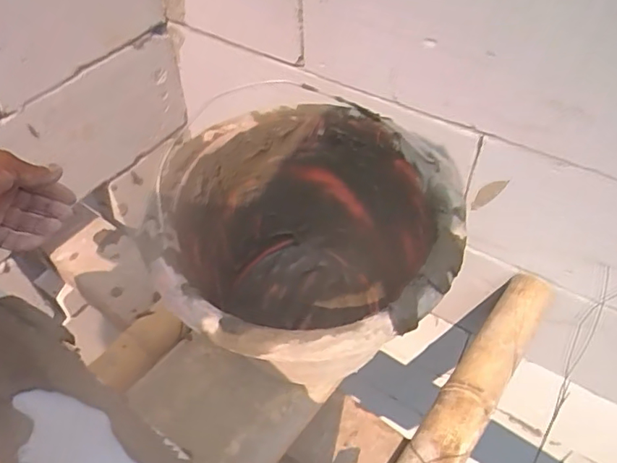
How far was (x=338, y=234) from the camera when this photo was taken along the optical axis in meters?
0.66

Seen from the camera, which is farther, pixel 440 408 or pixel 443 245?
pixel 440 408

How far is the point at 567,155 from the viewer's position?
61.4 cm

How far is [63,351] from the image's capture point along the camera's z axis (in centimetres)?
39.1

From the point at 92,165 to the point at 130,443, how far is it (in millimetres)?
596

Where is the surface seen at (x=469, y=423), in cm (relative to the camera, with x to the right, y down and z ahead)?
(18.5, 22.1, 61.7)

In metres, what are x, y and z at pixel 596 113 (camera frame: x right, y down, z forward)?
(0.300, -0.123, 0.560)

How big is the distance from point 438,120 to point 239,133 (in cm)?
26.8

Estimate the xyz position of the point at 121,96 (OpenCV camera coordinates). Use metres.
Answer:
(-0.302, -0.218, 0.870)

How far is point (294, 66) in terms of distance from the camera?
30.85 inches

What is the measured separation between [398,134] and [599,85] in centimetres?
20.9

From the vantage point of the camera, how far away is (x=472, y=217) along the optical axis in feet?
2.47

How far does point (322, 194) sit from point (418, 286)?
238mm

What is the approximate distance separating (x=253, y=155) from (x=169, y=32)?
422 mm

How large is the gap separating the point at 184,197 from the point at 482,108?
1.206 feet

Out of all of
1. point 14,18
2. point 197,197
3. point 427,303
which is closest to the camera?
point 427,303

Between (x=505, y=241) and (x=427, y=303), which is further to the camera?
(x=505, y=241)

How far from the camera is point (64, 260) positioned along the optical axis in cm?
89.8

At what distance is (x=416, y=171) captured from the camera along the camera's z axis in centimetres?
52.8

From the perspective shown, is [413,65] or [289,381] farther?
[413,65]

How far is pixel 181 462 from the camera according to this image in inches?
13.16

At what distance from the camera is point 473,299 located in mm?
872

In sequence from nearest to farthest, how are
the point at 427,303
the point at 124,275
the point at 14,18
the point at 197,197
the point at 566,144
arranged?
the point at 427,303, the point at 197,197, the point at 566,144, the point at 14,18, the point at 124,275
